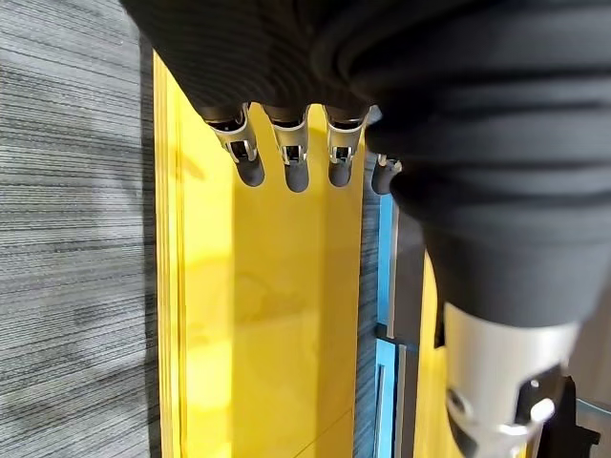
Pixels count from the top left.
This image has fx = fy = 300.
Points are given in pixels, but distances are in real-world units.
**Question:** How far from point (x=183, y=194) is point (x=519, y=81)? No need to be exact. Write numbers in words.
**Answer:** Thirty-six centimetres.

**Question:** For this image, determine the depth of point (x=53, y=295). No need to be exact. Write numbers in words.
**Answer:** Forty-two centimetres.

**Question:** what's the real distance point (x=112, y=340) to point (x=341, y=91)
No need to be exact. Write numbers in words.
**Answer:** Fifty-four centimetres.

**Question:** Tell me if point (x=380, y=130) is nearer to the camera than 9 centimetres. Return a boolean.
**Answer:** True

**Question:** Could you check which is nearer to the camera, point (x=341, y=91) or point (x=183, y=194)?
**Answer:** Point (x=341, y=91).

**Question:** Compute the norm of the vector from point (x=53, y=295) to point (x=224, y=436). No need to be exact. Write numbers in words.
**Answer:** Thirty-one centimetres.

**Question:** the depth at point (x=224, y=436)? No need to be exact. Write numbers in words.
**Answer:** Forty-two centimetres.

